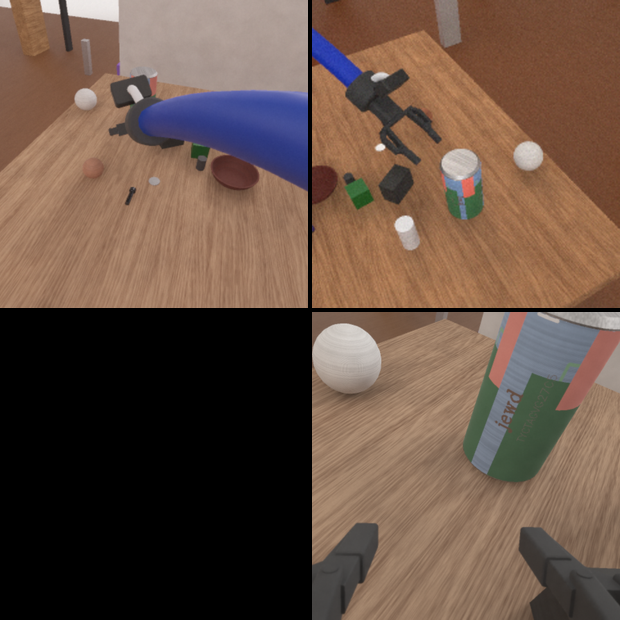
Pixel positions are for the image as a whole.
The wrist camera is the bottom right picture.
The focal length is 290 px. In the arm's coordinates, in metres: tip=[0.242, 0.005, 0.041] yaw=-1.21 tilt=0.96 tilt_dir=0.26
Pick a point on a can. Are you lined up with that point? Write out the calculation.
Can: at (536, 387)
Going straight down, the gripper lands at: (433, 577)
Offset right in the image ≈ 0.044 m
Offset up in the image ≈ 0.077 m
Image right, in the arm's axes = (cos(yaw), sin(yaw)) = (cos(-1.21), sin(-1.21)) = (0.353, -0.936)
Image up, in the arm's axes = (-sin(yaw), cos(yaw)) = (0.936, 0.353)
Move = offset right × image right + offset up × image up = 0.044 × (0.353, -0.936) + 0.077 × (0.936, 0.353) = (0.088, -0.014) m
Target = tip + move = (0.242, 0.005) + (0.088, -0.014) = (0.330, -0.009) m
Distance to move = √(0.088² + (-0.014)²) = 0.089 m
Lined up (within 0.02 m)? 0.089 ≥ 0.02, so no
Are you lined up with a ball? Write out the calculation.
Ball: at (347, 358)
Going straight down, the gripper lands at: (433, 577)
Offset right in the image ≈ -0.077 m
Offset up in the image ≈ 0.150 m
Image right, in the arm's axes = (cos(yaw), sin(yaw)) = (cos(-1.21), sin(-1.21)) = (0.353, -0.936)
Image up, in the arm's axes = (-sin(yaw), cos(yaw)) = (0.936, 0.353)
Move = offset right × image right + offset up × image up = -0.077 × (0.353, -0.936) + 0.150 × (0.936, 0.353) = (0.113, 0.125) m
Target = tip + move = (0.242, 0.005) + (0.113, 0.125) = (0.355, 0.130) m
Distance to move = √(0.113² + 0.125²) = 0.169 m
Lined up (within 0.02 m)? 0.169 ≥ 0.02, so no
